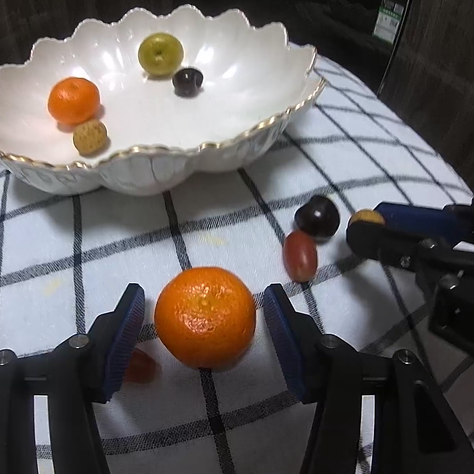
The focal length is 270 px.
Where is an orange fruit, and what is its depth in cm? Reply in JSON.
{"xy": [206, 311], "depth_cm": 10.1}
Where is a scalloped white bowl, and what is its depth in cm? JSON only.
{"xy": [260, 79], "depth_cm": 22.9}
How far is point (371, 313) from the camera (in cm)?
12.7
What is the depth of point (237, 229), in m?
0.16
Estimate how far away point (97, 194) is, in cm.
17.5
